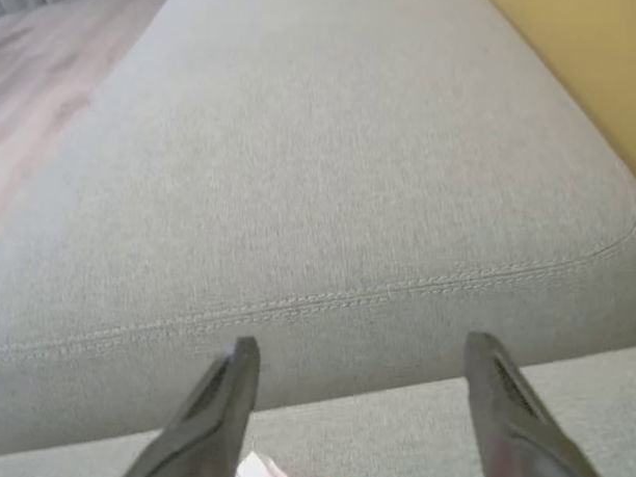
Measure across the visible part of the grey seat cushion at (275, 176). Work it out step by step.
True span ≈ 49.1 cm
Opposite edges: (10, 222), (589, 123)
Apparent span = √((589 − 10)² + (222 − 123)²) = 587 px
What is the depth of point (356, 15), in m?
0.626
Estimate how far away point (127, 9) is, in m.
2.357
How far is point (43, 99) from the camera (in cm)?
169.5
